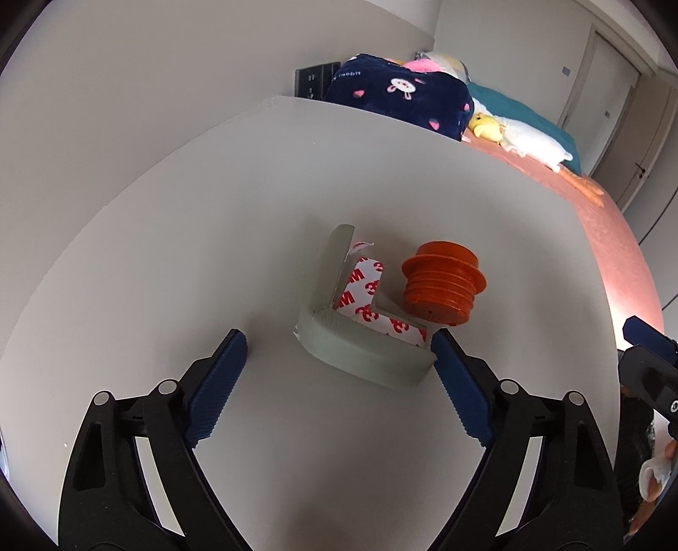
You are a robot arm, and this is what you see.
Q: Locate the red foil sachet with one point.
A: I can't answer that: there isn't a red foil sachet in the photo.
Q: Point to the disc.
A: I don't see a disc.
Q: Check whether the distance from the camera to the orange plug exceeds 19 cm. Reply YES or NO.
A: NO.
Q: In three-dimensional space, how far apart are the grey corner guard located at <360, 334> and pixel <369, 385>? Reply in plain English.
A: Looks like 3.5 cm.
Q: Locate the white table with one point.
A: <169, 254>
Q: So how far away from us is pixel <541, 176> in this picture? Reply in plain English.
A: It's 98.2 cm away.
